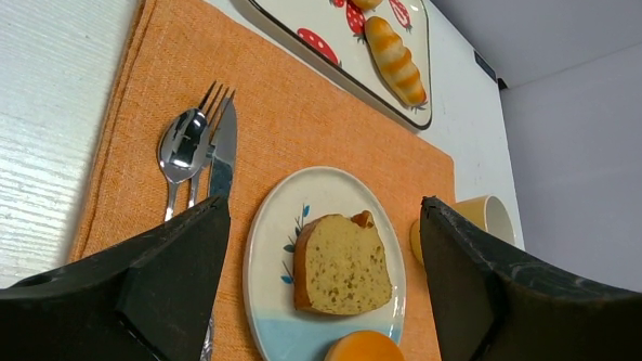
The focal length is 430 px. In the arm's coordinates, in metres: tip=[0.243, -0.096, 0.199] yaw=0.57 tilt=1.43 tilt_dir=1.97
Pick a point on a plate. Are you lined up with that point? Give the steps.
Plate: at (295, 338)
Where the gripper would land if lowered vertically: (102, 273)
Offset right in the picture ≈ 0.153 m
Offset up in the picture ≈ -0.028 m
Picture right, in the arm's axes = (cos(yaw), sin(yaw)) = (cos(0.57), sin(0.57)) = (0.842, 0.540)
Picture up, in the arm's axes = (-sin(yaw), cos(yaw)) = (-0.540, 0.842)
Move = offset right × picture right + offset up × picture up = 0.153 × (0.842, 0.540) + (-0.028) × (-0.540, 0.842) = (0.144, 0.059) m
New position = tip + move = (0.243, -0.096) + (0.144, 0.059) = (0.387, -0.037) m
Length of the move = √(0.144² + 0.059²) = 0.156 m
Lined up (within 0.02 m)? 0.156 ≥ 0.02, so no
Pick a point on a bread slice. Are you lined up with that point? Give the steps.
Bread slice: at (340, 268)
Where the gripper would land if lowered vertically: (102, 273)
Offset right in the picture ≈ 0.178 m
Offset up in the picture ≈ 0.029 m
Picture right, in the arm's axes = (cos(yaw), sin(yaw)) = (cos(0.57), sin(0.57)) = (0.842, 0.540)
Picture up, in the arm's axes = (-sin(yaw), cos(yaw)) = (-0.540, 0.842)
Move = offset right × picture right + offset up × picture up = 0.178 × (0.842, 0.540) + 0.029 × (-0.540, 0.842) = (0.134, 0.121) m
New position = tip + move = (0.243, -0.096) + (0.134, 0.121) = (0.377, 0.025) m
Length of the move = √(0.134² + 0.121²) = 0.181 m
Lined up (within 0.02 m)? 0.181 ≥ 0.02, so no
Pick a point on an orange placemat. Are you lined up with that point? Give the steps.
Orange placemat: at (299, 121)
Where the gripper would land if lowered vertically: (102, 273)
Offset right in the picture ≈ 0.140 m
Offset up in the picture ≈ 0.167 m
Picture right, in the arm's axes = (cos(yaw), sin(yaw)) = (cos(0.57), sin(0.57)) = (0.842, 0.540)
Picture up, in the arm's axes = (-sin(yaw), cos(yaw)) = (-0.540, 0.842)
Move = offset right × picture right + offset up × picture up = 0.140 × (0.842, 0.540) + 0.167 × (-0.540, 0.842) = (0.028, 0.216) m
New position = tip + move = (0.243, -0.096) + (0.028, 0.216) = (0.271, 0.120) m
Length of the move = √(0.028² + 0.216²) = 0.218 m
Lined up (within 0.02 m)? 0.218 ≥ 0.02, so no
